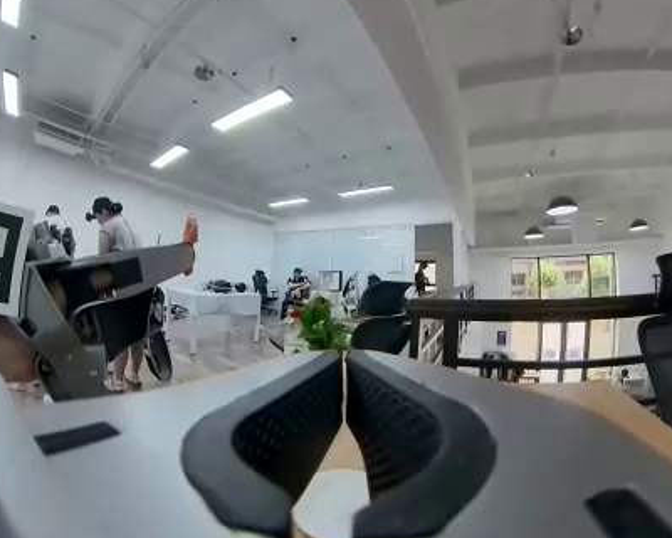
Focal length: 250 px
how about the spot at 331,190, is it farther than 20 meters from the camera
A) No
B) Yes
A)

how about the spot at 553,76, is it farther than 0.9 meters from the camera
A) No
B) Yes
B)

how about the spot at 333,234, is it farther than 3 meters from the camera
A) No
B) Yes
B)

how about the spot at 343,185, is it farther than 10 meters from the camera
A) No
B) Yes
A)

